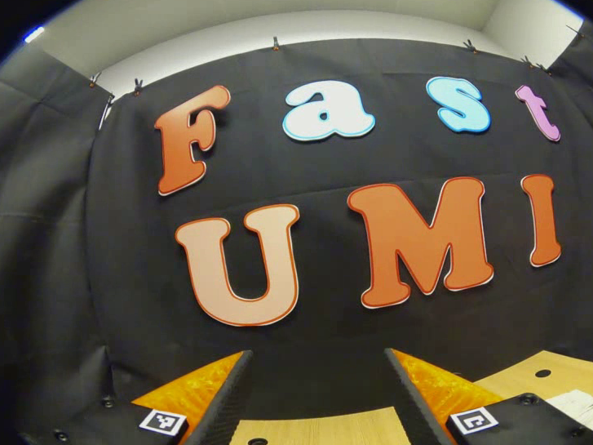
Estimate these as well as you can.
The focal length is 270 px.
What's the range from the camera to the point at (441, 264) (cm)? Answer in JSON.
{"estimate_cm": 55.9}
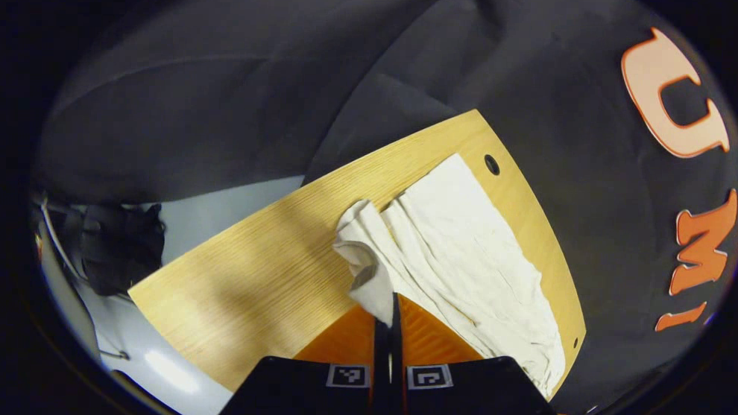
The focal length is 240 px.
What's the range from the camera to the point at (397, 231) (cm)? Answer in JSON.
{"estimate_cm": 28.8}
